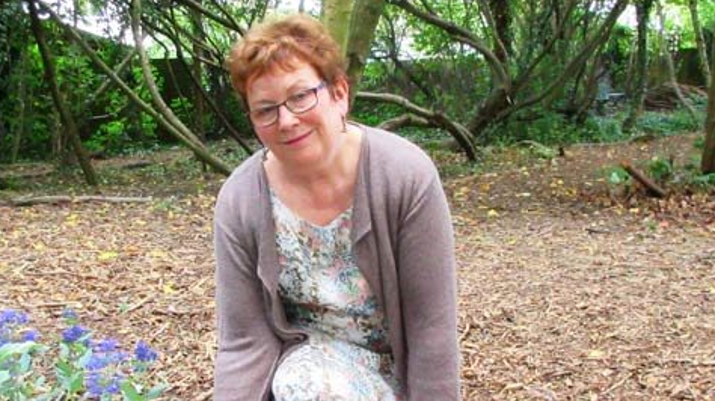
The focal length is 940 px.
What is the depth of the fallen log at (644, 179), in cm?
680.5
